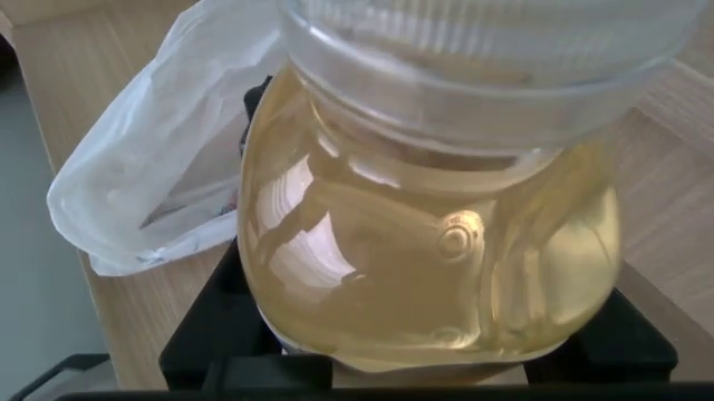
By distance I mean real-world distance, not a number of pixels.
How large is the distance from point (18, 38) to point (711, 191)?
85.1 cm

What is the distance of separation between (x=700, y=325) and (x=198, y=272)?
0.481m

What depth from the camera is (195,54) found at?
30.4 cm

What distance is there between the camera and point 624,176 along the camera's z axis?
13.52 inches

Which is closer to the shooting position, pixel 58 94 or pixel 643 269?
pixel 643 269

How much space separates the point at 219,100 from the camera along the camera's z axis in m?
0.341

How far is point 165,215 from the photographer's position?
36.2 cm

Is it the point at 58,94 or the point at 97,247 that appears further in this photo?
the point at 58,94

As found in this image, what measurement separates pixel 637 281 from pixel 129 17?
788 millimetres

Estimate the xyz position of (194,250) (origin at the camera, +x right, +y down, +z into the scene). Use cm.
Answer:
(-14.9, 4.7, 33.7)

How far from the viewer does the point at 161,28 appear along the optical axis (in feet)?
1.870

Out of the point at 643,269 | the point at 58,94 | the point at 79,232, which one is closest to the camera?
the point at 79,232

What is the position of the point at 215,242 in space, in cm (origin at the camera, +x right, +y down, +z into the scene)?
(-13.3, 4.1, 34.6)

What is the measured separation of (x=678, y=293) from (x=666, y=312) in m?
0.029

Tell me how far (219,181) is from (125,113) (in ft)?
0.435

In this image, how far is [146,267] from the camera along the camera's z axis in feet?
1.063

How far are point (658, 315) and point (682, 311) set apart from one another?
24 mm

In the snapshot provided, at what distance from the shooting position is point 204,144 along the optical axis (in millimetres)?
366

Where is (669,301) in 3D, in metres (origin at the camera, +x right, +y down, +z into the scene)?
(0.310, 0.101, 0.354)

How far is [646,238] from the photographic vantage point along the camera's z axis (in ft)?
1.139

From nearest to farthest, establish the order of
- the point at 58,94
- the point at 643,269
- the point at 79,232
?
the point at 79,232
the point at 643,269
the point at 58,94

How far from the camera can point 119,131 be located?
11.14 inches
